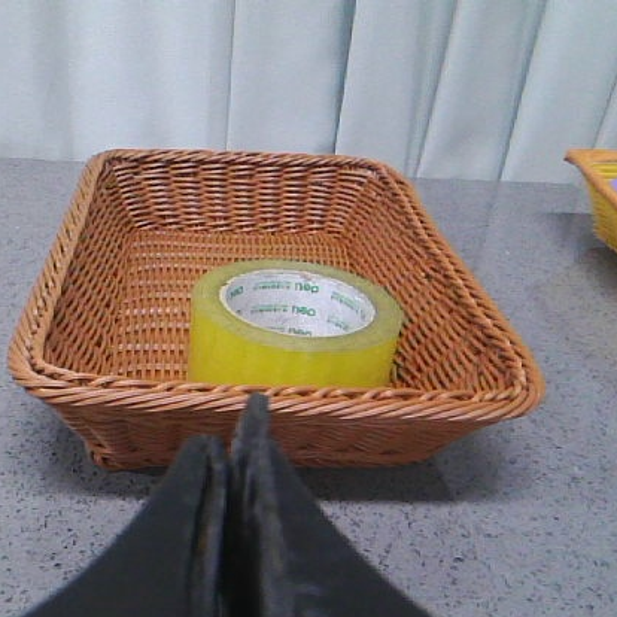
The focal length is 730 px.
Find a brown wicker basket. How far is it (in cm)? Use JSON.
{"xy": [154, 216], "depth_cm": 59.2}
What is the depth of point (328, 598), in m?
0.07
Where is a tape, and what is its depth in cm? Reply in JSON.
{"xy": [310, 346], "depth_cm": 33.9}
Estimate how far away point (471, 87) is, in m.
0.76
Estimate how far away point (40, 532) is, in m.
0.32
